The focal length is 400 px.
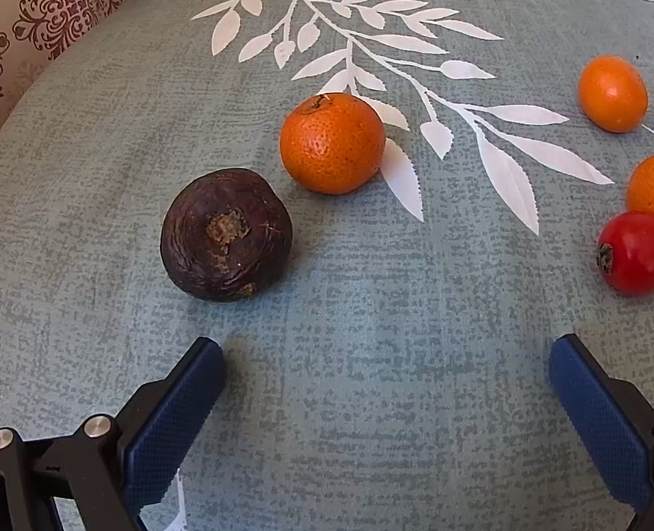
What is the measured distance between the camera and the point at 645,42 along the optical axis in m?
0.19

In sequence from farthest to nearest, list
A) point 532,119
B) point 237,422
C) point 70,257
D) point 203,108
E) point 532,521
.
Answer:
point 203,108
point 532,119
point 70,257
point 237,422
point 532,521

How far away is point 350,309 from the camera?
122 millimetres

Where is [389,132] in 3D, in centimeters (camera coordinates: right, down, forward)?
(2.6, -5.6, 16.2)

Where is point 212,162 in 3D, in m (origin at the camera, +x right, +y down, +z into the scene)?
(-0.050, -0.043, 0.164)

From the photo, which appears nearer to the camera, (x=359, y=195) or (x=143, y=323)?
(x=143, y=323)

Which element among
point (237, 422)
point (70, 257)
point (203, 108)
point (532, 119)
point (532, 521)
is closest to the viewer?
point (532, 521)

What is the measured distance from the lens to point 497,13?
0.21m

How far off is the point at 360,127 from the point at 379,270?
0.160 ft

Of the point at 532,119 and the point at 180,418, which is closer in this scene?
the point at 180,418

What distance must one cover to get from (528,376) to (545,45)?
0.21 metres

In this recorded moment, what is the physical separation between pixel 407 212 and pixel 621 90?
4.63 inches

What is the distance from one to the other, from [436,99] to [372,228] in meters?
0.08

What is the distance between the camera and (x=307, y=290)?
0.13 m

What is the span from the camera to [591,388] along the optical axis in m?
0.08

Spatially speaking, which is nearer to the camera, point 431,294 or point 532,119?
point 431,294

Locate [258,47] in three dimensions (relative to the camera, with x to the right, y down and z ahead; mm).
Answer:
(-45, -129, 213)

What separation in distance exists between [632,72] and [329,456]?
0.664ft

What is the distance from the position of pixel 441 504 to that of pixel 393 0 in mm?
285

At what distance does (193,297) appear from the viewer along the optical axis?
129mm

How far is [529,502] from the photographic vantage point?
8.4 centimetres

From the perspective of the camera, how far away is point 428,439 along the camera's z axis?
0.10 meters

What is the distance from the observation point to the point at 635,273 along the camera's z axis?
3.84 inches
